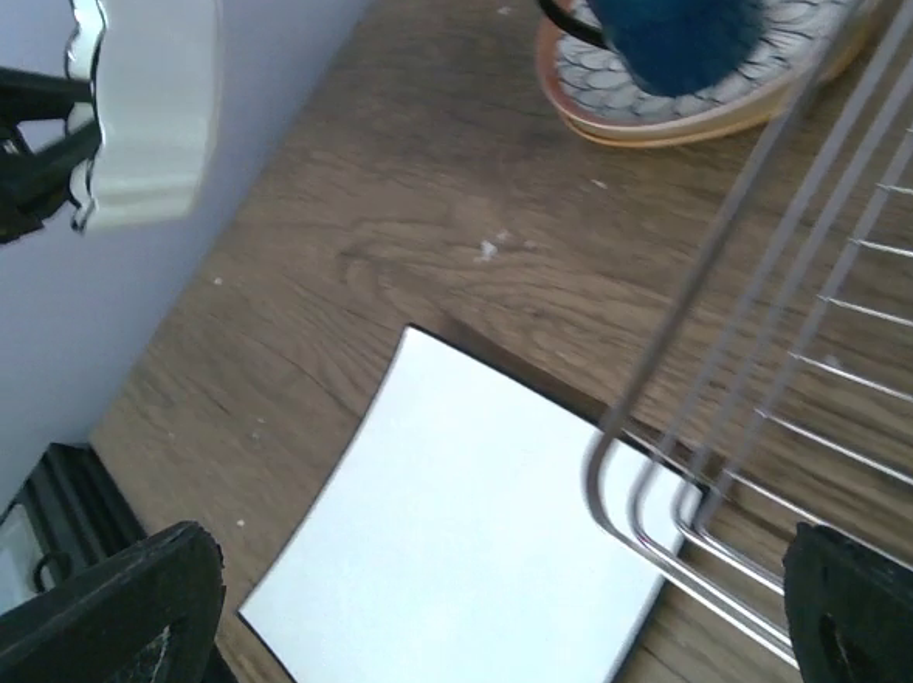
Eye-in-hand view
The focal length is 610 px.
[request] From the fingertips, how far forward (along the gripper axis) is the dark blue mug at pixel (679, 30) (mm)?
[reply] 280 mm
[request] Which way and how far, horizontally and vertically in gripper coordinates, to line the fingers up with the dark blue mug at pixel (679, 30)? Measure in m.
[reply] right: 0.091 m and up: 0.087 m
